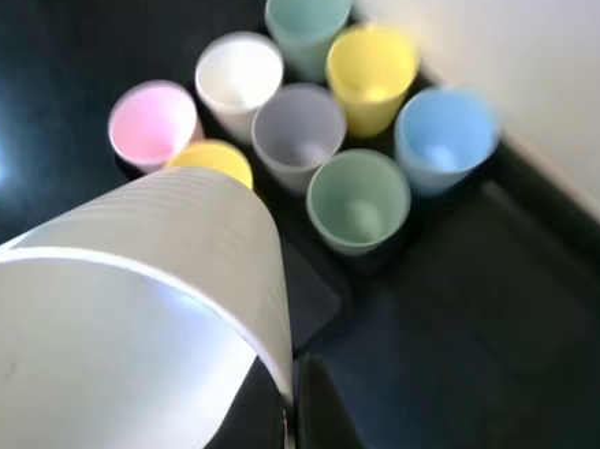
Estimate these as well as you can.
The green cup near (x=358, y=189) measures 8.3 cm across.
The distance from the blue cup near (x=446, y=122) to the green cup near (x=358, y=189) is 9.7 cm.
